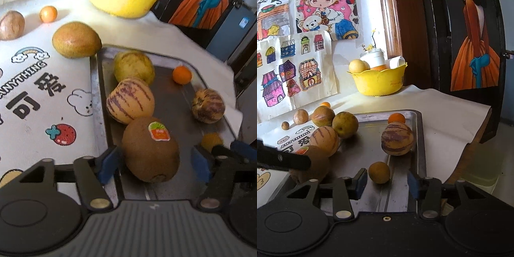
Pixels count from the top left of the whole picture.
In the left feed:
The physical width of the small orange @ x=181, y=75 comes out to 3.4 centimetres.
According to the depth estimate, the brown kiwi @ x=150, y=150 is 13.1 centimetres from the camera.
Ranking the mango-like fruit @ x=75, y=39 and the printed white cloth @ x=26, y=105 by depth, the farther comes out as the mango-like fruit.
